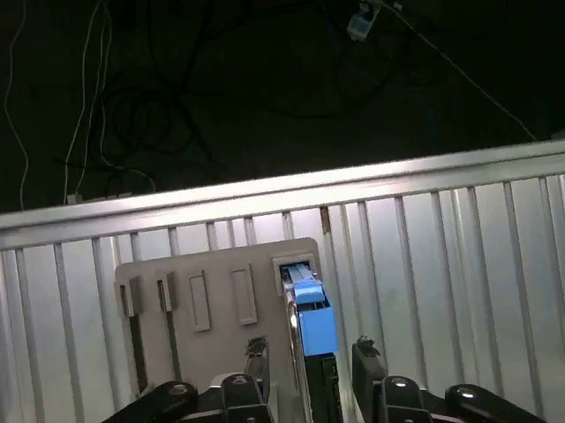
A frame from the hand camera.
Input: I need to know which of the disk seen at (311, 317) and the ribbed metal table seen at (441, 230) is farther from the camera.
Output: The ribbed metal table.
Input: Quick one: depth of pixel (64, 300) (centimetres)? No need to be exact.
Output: 36 centimeters.
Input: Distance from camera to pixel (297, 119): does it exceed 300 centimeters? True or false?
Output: False.
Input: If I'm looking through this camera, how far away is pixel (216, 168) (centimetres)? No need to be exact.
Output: 119 centimeters.
